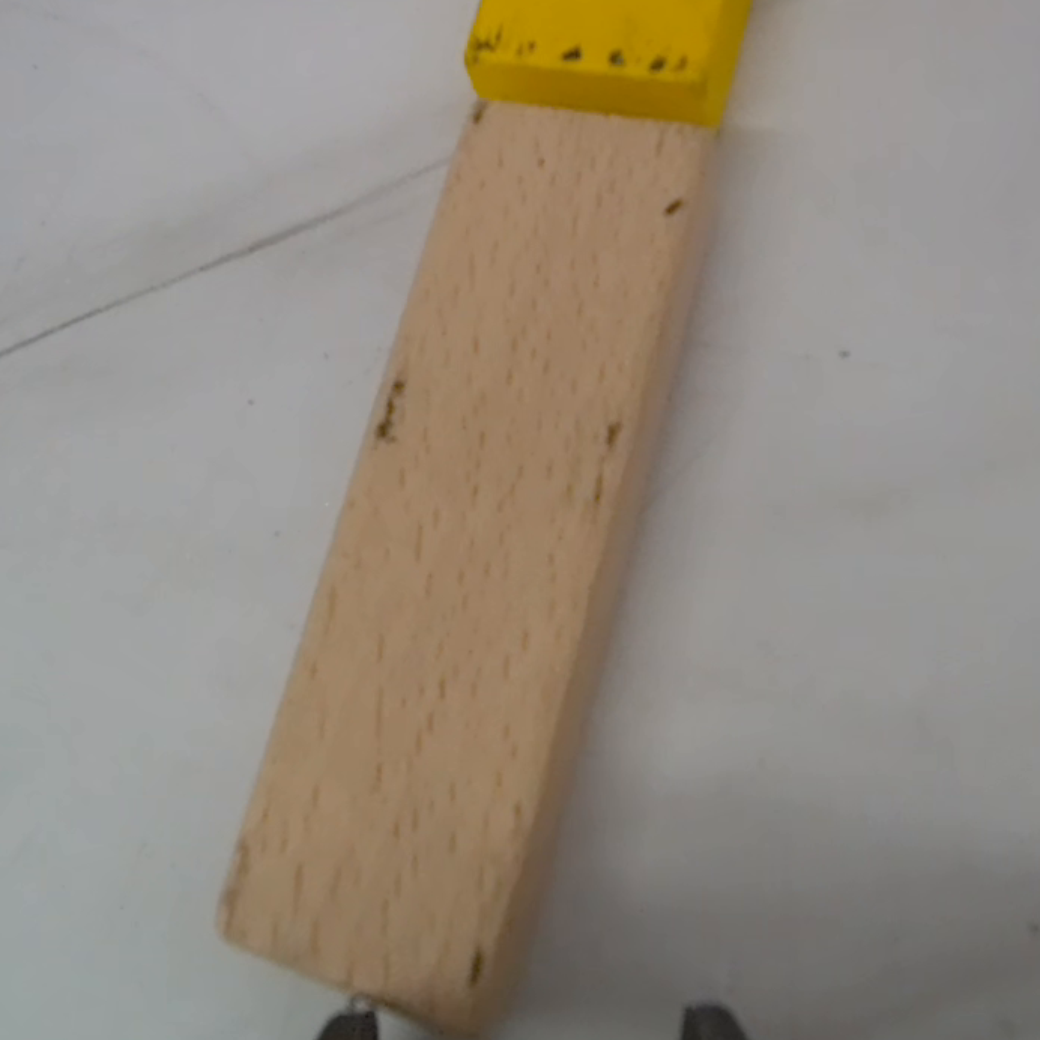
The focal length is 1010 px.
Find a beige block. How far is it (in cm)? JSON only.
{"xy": [417, 764], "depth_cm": 9.7}
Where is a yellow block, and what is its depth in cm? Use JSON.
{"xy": [616, 6], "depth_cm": 11.4}
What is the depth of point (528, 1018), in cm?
10.2
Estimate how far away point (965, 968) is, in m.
0.10
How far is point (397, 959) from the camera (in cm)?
9.3
